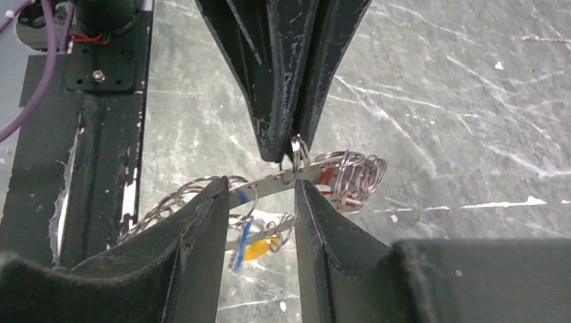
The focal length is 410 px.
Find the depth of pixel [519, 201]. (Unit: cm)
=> Its depth is about 44.7 centimeters.
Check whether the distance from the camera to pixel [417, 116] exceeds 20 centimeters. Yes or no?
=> Yes.
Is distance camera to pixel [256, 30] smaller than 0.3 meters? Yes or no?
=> Yes.
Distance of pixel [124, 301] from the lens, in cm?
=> The depth is 5.0 centimeters.
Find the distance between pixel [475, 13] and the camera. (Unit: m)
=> 0.546 meters.
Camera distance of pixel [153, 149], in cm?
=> Roughly 41.6 centimeters.
